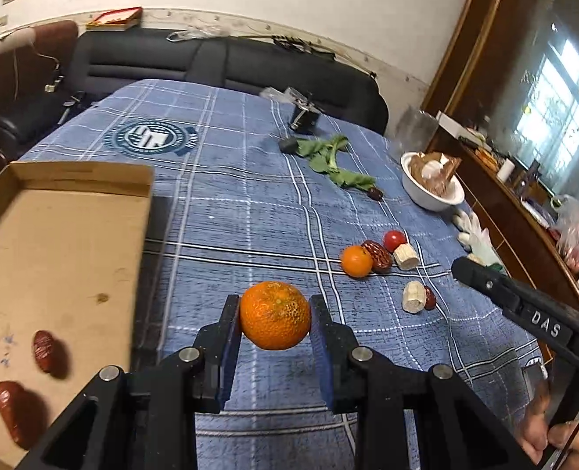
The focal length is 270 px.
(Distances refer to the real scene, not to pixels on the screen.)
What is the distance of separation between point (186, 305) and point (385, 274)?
22.6cm

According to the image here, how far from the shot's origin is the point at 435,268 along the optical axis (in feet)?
1.16

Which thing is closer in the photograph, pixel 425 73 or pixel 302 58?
pixel 302 58

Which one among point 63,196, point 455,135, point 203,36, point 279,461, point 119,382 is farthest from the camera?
point 203,36

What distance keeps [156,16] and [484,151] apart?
1.81m

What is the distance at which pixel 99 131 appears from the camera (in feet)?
1.10

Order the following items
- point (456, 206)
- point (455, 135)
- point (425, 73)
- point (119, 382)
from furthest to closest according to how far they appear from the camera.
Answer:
point (425, 73) → point (455, 135) → point (456, 206) → point (119, 382)

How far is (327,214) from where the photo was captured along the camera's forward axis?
0.36 metres

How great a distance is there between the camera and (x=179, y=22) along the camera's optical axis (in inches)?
43.22

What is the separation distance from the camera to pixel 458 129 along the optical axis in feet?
2.93

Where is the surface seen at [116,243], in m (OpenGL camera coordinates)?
(-0.161, -0.009, -0.215)

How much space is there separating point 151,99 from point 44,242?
16.58 inches

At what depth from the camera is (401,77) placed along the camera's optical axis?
137.3 cm

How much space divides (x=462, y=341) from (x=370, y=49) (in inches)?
63.44

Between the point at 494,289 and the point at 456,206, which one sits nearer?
the point at 494,289

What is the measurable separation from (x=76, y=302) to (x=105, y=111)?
0.41 m

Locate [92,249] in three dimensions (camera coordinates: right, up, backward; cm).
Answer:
(-18.0, -1.4, -19.9)

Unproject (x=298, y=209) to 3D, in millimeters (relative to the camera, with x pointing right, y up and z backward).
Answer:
(12, 31, -335)

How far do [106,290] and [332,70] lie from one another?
4.653 ft

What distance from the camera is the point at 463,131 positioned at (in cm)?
89.1

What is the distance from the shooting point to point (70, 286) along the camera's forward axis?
167 mm

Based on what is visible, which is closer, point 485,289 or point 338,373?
point 338,373

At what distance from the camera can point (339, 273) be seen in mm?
290
